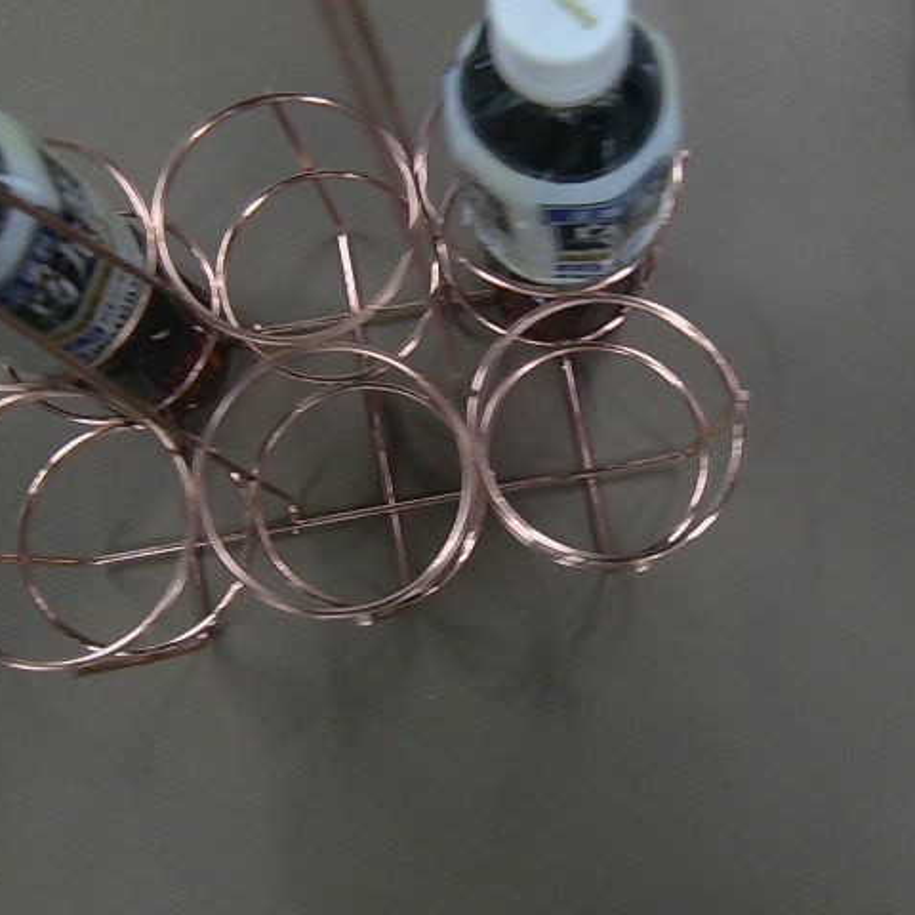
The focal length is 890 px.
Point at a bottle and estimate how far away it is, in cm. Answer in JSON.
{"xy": [559, 86], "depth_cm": 23.1}
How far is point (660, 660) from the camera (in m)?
0.366
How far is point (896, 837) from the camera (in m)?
0.361
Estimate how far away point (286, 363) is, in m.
0.372
